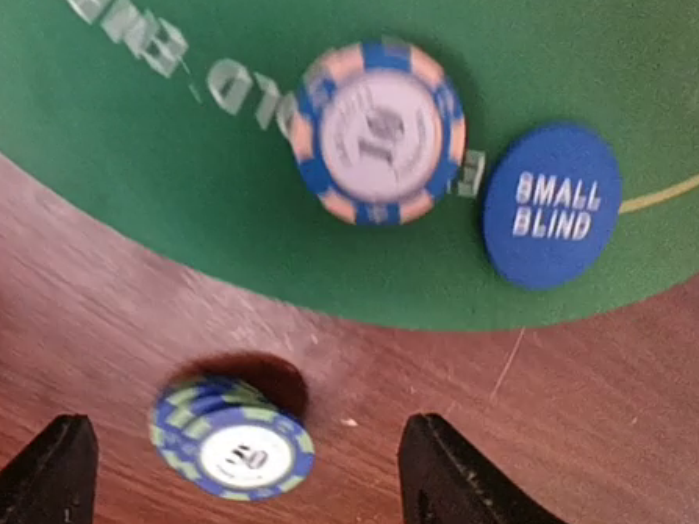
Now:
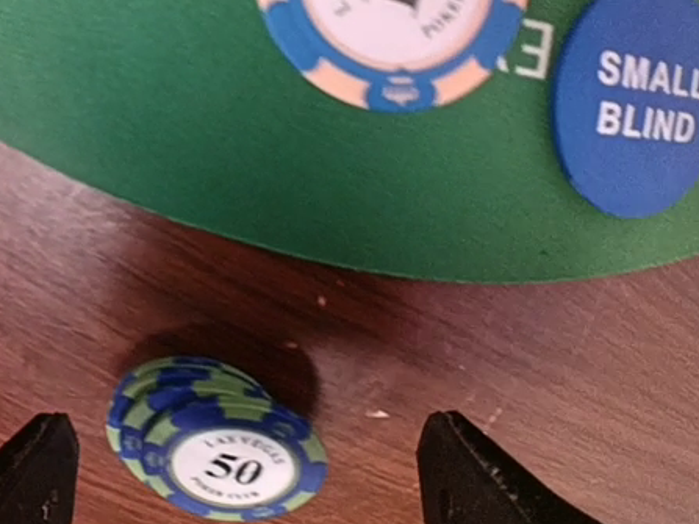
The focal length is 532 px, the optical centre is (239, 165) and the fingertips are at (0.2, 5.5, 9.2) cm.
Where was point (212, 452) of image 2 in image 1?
[233, 444]
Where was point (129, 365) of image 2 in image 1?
[170, 381]
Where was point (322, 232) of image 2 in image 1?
[318, 292]
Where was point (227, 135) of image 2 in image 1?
[259, 226]
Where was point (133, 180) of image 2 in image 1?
[190, 252]
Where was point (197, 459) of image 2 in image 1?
[222, 449]
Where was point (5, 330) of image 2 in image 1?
[74, 354]
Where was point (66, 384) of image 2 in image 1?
[118, 395]
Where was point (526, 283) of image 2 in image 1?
[461, 332]
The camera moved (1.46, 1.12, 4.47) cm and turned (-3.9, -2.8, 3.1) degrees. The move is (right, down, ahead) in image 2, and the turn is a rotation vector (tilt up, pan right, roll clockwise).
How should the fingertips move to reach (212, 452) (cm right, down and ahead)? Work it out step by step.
Same point in image 1: (233, 444)
Lens distortion: too large to triangulate
Estimated depth ~ 9.7 cm
Right of the camera ~ -0.5 cm
Down from the camera ~ 5.8 cm
From the fingertips = (right, down, depth) - fingertips = (-0.5, 5.8, 9.7) - (0.2, 5.5, 9.2) = (-0.7, 0.3, 0.5) cm
Is that point where the fingertips would close? yes
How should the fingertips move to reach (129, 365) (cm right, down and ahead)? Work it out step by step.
Same point in image 1: (170, 381)
Lens distortion: noticeable, but triangulation still works here
With the camera's turn undone = (170, 381) rotated by (3.9, 2.8, -3.1) degrees = (208, 342)
Parallax in x = 208 - 129 = 79 px
Pixels from centre = 208 - 239 = -31 px
Depth = (focal length * move right - pixels from centre * move ahead) / parallax = (532 * 1.46 - (-31) * 4.47) / 79 = (776.72 - (-138.57)) / 79 = 915.29 / 79 = 11.6 cm
Right of the camera ~ -2.6 cm
Down from the camera ~ 4.7 cm
From the fingertips = (right, down, depth) - fingertips = (-2.6, 4.7, 11.6) - (0.2, 5.5, 9.2) = (-2.8, -0.8, 2.4) cm
Is that point where the fingertips would close? no
